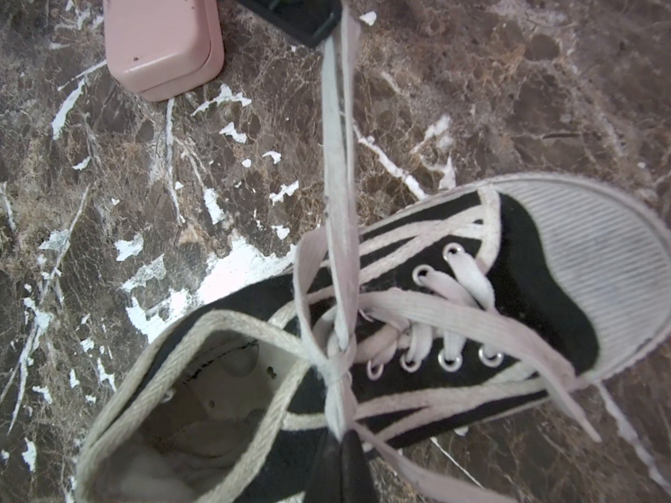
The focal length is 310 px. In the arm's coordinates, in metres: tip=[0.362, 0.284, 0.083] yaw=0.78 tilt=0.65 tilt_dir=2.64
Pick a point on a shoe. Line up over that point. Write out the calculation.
Shoe: pixel (518, 287)
Going straight down, the gripper lands at: (366, 395)
Offset right in the image: about 0.067 m
Offset up in the image: about 0.049 m
Image right, in the arm's axes = (cos(yaw), sin(yaw)) = (cos(0.78), sin(0.78)) = (0.711, 0.703)
Image up, in the arm's axes = (-sin(yaw), cos(yaw)) = (-0.703, 0.711)
Move = offset right * image right + offset up * image up = 0.067 * (0.711, 0.703) + 0.049 * (-0.703, 0.711) = (0.013, 0.082) m
New position = tip + move = (0.362, 0.284) + (0.013, 0.082) = (0.375, 0.366) m
Length of the move = sqrt(0.013^2 + 0.082^2) = 0.083 m
Lined up to begin with (within 0.02 m)? 0.083 >= 0.02, so no
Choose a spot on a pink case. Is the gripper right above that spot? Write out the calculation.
Pink case: pixel (163, 38)
Going straight down, the gripper lands at: (366, 395)
Offset right in the image: about -0.118 m
Offset up in the image: about 0.200 m
Image right, in the arm's axes = (cos(yaw), sin(yaw)) = (cos(0.78), sin(0.78)) = (0.711, 0.703)
Image up, in the arm's axes = (-sin(yaw), cos(yaw)) = (-0.703, 0.711)
Move = offset right * image right + offset up * image up = -0.118 * (0.711, 0.703) + 0.200 * (-0.703, 0.711) = (-0.224, 0.059) m
New position = tip + move = (0.362, 0.284) + (-0.224, 0.059) = (0.138, 0.343) m
Length of the move = sqrt((-0.224)^2 + 0.059^2) = 0.232 m
Lined up (within 0.02 m)? 0.232 >= 0.02, so no
